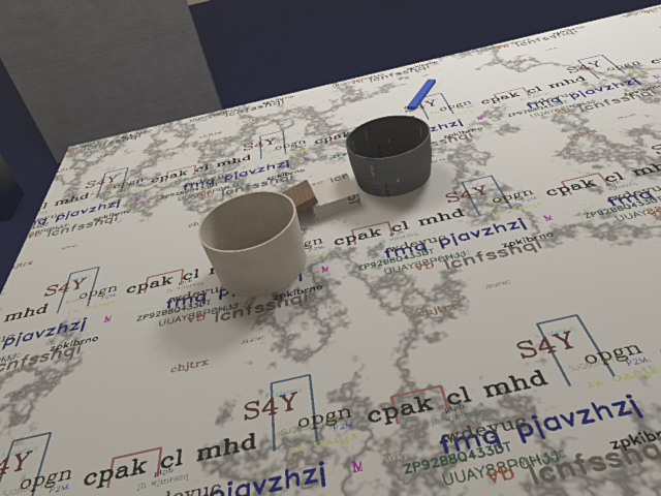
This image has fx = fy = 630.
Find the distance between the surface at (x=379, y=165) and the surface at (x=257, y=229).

15.8 centimetres

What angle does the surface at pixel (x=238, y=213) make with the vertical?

3 degrees

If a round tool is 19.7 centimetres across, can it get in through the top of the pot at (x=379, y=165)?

Nope

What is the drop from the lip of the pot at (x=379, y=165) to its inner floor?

5.3 centimetres

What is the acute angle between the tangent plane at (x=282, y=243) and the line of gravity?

3 degrees

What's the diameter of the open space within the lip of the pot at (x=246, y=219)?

10.1 centimetres

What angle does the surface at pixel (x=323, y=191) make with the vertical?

90 degrees

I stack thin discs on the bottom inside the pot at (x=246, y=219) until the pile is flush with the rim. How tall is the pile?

6.2 centimetres

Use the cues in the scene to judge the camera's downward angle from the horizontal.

37 degrees

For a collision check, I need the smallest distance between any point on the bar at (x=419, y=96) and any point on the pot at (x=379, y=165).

12.2 centimetres

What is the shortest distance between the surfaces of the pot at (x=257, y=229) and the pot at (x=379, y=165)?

10.6 centimetres

